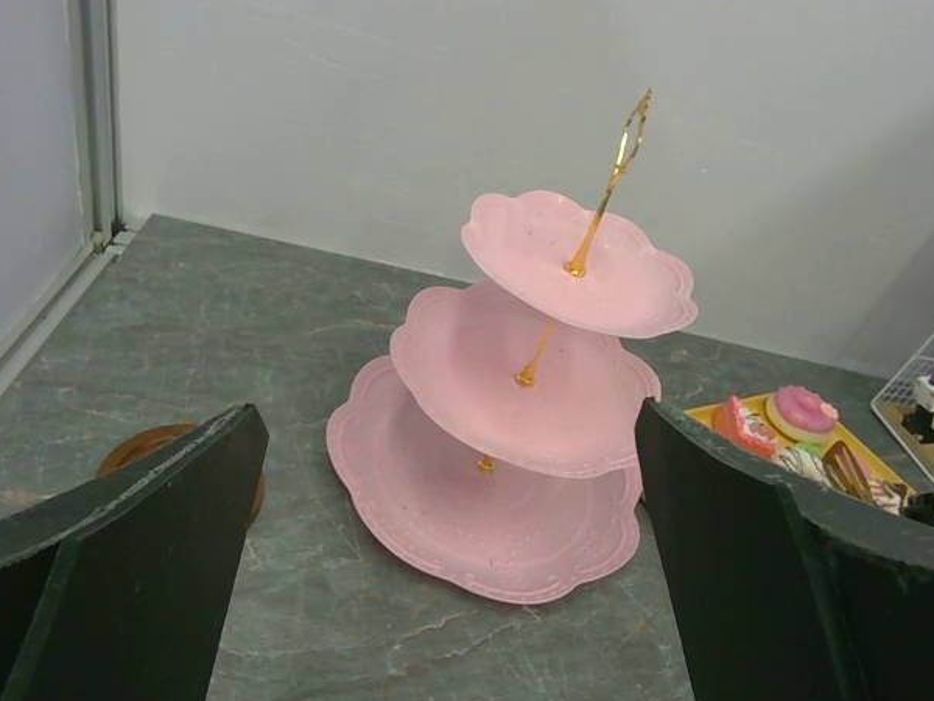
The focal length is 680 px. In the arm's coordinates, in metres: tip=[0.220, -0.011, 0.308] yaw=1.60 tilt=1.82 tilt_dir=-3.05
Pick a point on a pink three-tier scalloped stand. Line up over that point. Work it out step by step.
Pink three-tier scalloped stand: at (522, 530)
Going straight down, the gripper lands: below the image
Error right in the image ≈ 0.130 m
Error up in the image ≈ 0.219 m
Image right, in the arm's axes = (cos(yaw), sin(yaw)) = (cos(1.60), sin(1.60)) = (-0.029, 1.000)
Image up, in the arm's axes = (-sin(yaw), cos(yaw)) = (-1.000, -0.029)
Move = error right · image right + error up · image up = 0.130 · (-0.029, 1.000) + 0.219 · (-1.000, -0.029) = (-0.223, 0.124) m
New position = tip + move = (0.220, -0.011) + (-0.223, 0.124) = (-0.003, 0.113) m
Distance to move = √((-0.223)² + 0.124²) = 0.255 m
Lined up to begin with (within 0.02 m)? 0.255 ≥ 0.02, so no
